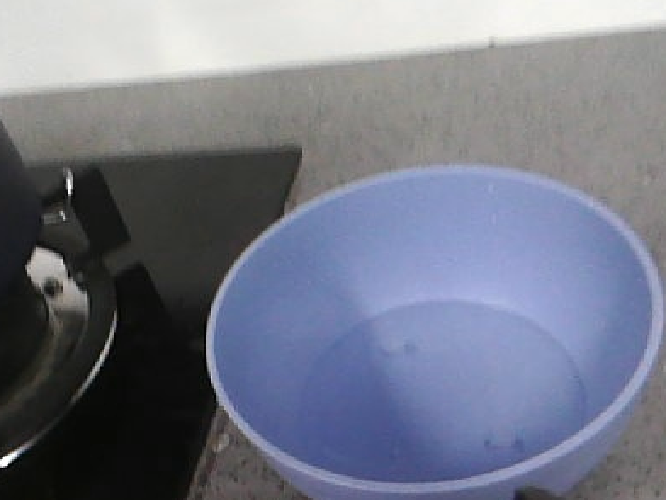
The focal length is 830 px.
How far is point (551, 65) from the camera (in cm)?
48.5
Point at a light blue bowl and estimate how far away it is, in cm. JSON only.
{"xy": [434, 340], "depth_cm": 34.1}
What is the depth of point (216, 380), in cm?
27.0
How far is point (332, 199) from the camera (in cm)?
32.4
